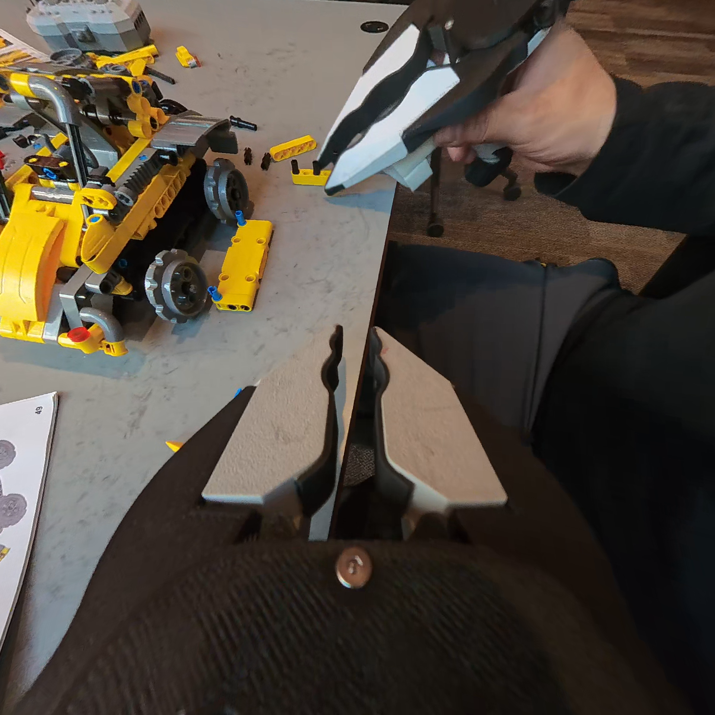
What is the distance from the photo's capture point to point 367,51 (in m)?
0.341

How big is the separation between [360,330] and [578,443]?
0.164 metres

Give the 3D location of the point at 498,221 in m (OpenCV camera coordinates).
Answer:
(0.556, -0.538, 1.186)

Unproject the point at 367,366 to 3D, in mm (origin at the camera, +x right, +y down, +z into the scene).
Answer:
(6, 6, 186)

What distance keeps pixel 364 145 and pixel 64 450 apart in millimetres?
243

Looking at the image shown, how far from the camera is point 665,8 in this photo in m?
2.072

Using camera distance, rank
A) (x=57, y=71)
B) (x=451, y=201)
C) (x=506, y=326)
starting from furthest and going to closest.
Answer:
(x=451, y=201)
(x=506, y=326)
(x=57, y=71)

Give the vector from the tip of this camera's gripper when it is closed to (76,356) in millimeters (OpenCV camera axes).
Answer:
(-160, 15, 19)

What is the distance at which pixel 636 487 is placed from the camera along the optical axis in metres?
0.159

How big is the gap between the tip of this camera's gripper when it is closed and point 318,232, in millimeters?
101

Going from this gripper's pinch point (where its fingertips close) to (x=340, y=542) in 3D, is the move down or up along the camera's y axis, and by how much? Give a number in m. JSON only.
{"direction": "down", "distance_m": 0.048}

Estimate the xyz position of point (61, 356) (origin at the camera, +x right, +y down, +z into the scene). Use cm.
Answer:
(-16.9, 0.0, 17.1)

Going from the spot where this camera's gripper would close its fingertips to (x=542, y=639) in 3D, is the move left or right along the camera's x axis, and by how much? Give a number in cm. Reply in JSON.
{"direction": "right", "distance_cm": 2.6}

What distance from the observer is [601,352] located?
0.715 feet

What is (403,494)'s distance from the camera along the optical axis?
0.228ft

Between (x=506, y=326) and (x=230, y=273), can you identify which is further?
(x=506, y=326)

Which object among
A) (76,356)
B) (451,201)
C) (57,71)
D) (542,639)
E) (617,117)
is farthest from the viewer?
(451,201)

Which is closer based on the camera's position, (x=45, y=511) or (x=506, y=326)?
(x=45, y=511)

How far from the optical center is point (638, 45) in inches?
72.19

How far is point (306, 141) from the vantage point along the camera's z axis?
25.2 cm

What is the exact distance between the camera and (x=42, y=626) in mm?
118

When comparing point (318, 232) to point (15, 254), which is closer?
point (15, 254)

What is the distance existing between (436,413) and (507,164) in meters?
0.276

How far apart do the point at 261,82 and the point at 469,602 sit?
0.432m

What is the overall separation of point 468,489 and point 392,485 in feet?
0.055

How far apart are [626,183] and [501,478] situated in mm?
281

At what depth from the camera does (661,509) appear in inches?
5.80
